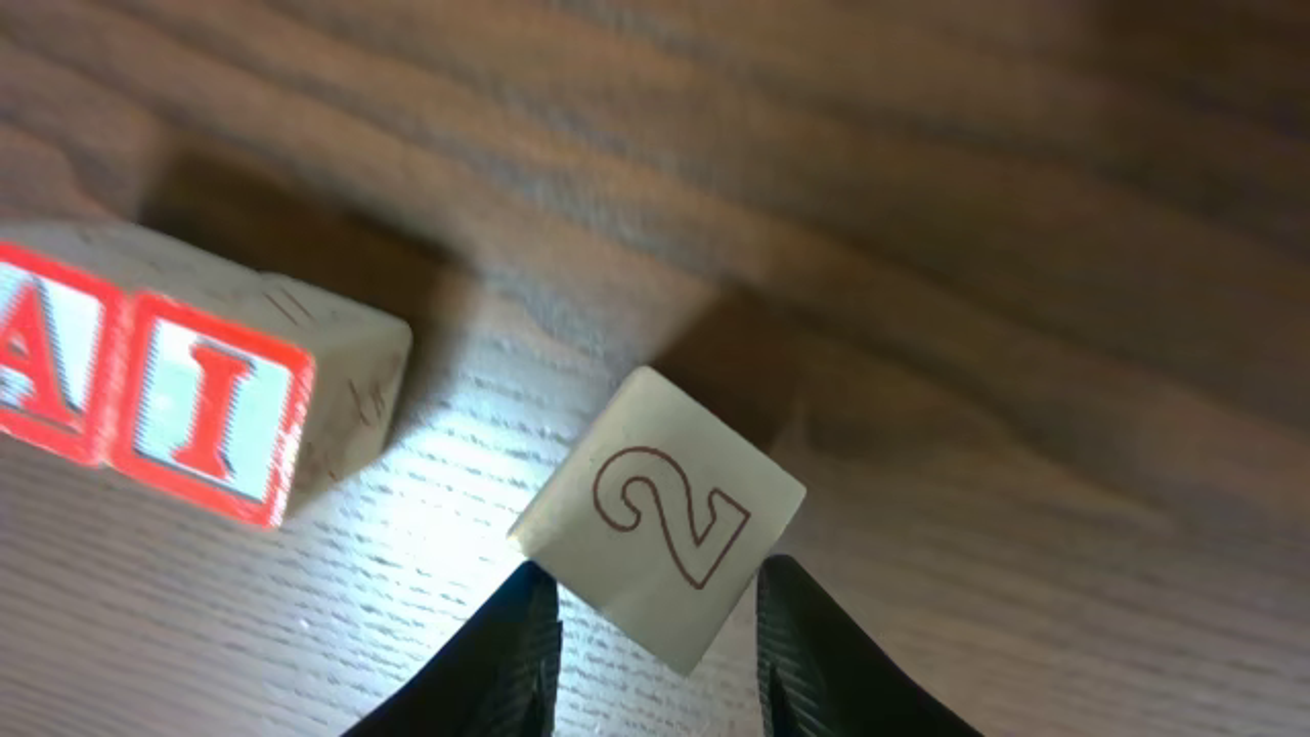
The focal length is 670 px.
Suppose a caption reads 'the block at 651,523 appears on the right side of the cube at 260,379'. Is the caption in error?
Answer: no
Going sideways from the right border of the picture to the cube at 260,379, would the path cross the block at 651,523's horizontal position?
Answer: yes
